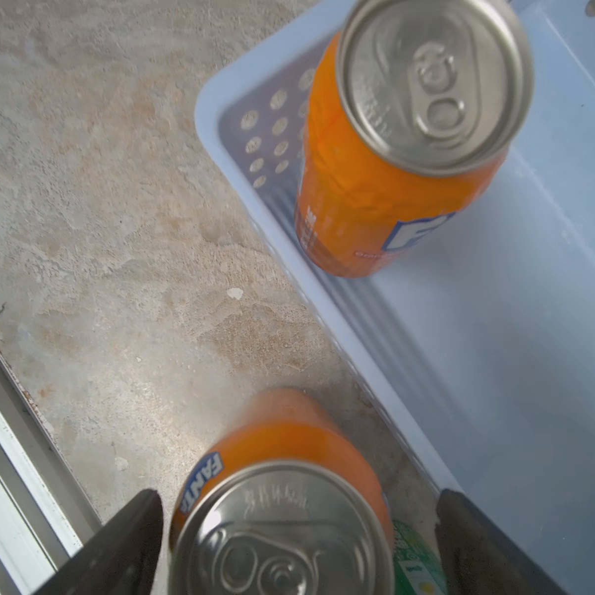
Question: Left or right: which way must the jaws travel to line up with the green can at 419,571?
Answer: right

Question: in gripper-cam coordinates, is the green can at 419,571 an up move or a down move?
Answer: down

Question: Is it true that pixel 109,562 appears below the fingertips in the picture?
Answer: yes

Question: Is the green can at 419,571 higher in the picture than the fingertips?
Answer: no

